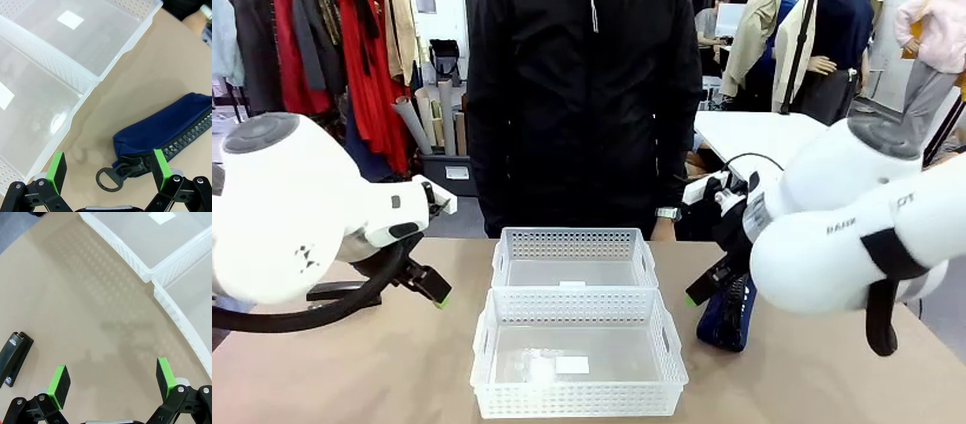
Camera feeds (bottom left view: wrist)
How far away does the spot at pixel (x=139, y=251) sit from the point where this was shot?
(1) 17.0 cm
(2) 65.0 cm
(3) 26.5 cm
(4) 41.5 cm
(3) 26.5 cm

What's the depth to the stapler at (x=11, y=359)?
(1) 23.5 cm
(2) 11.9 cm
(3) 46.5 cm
(1) 23.5 cm

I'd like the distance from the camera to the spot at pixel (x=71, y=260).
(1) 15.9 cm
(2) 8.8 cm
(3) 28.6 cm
(3) 28.6 cm

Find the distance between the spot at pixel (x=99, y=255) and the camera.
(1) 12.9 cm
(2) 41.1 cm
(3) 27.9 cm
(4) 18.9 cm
(3) 27.9 cm

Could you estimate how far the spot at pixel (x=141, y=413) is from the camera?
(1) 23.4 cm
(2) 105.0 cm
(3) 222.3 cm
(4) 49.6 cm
(1) 23.4 cm

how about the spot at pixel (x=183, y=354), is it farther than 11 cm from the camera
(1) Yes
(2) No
(1) Yes

